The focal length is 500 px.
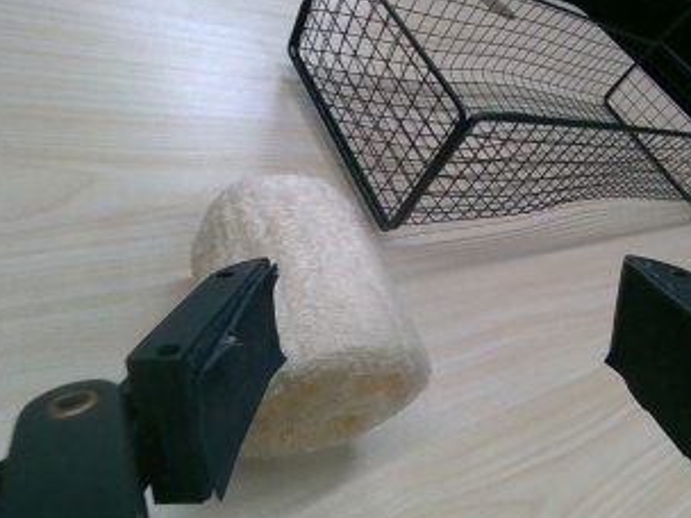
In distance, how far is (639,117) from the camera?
505 millimetres

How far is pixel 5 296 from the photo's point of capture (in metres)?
0.17

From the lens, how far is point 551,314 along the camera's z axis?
0.26 meters

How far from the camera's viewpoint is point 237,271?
0.09 meters

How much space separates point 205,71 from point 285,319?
195 mm

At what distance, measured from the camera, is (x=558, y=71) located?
1.581 ft

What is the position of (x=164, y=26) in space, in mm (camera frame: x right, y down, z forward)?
(-99, -130, 285)

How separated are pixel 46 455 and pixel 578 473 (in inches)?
8.46

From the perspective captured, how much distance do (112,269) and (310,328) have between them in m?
0.10

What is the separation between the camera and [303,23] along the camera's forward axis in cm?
29.2

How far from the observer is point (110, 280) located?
0.18 meters

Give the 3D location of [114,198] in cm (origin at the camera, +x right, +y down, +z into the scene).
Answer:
(-9.1, -2.4, 20.6)

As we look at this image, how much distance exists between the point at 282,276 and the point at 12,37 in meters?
0.20

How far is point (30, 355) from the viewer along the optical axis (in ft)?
0.53

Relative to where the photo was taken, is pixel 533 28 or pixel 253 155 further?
pixel 533 28

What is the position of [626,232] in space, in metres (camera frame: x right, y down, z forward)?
(0.212, -0.020, 0.351)

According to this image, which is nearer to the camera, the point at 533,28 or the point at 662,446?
the point at 662,446

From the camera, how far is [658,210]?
0.40 metres

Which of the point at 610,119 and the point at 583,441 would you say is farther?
the point at 610,119

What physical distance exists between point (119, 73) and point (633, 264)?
24.6 cm

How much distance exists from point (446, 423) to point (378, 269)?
3.38 inches

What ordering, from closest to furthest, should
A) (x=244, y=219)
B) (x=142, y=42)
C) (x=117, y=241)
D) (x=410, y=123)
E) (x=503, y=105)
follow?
(x=244, y=219) → (x=117, y=241) → (x=142, y=42) → (x=410, y=123) → (x=503, y=105)

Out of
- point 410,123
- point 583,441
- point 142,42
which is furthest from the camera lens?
point 410,123
